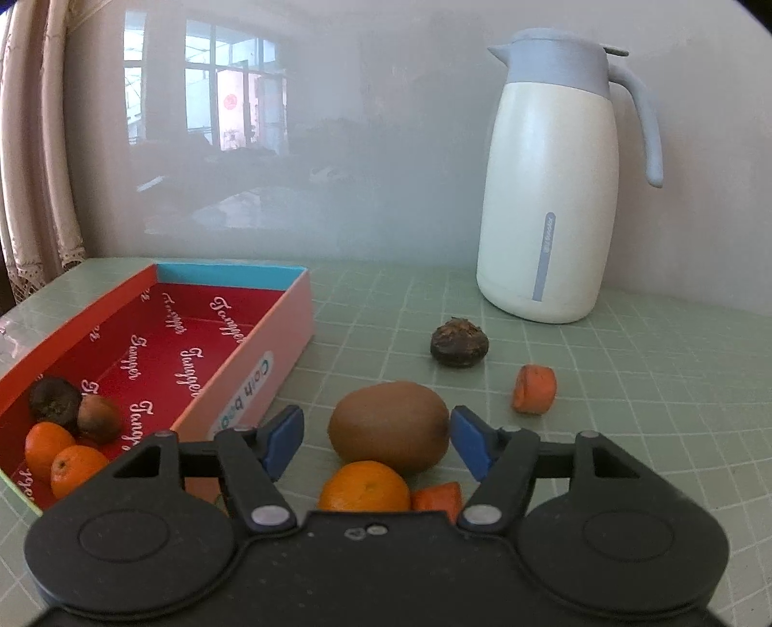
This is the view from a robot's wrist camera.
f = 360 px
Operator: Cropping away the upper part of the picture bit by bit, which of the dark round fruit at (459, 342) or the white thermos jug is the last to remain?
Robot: The dark round fruit.
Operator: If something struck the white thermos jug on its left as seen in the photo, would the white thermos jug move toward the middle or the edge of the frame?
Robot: The edge.
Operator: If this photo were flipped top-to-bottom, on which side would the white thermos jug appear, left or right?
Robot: Right.
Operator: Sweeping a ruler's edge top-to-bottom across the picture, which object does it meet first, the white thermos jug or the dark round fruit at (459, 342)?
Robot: The white thermos jug.
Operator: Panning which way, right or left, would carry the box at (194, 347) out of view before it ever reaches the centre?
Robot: Right.
